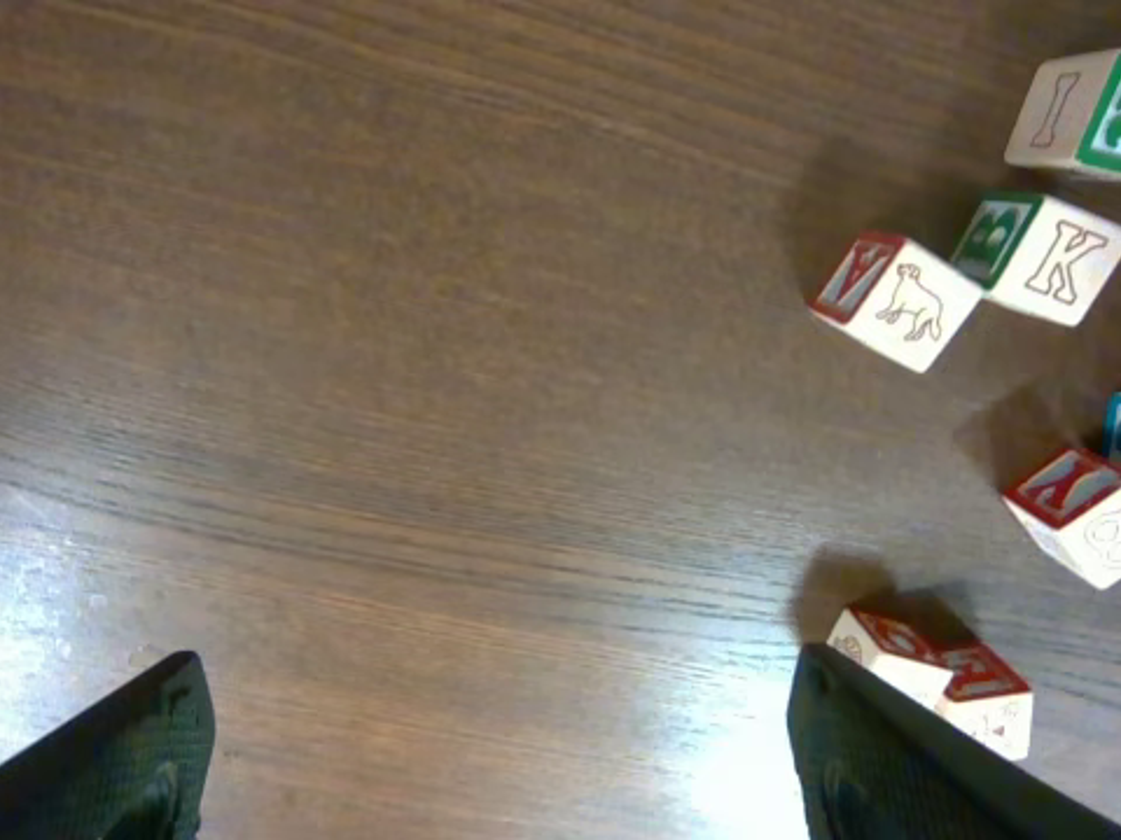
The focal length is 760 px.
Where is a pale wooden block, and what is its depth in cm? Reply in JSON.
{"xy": [895, 299], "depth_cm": 22.0}
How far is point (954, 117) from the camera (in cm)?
23.3
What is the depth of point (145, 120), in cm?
22.7
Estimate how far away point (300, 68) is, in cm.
22.3
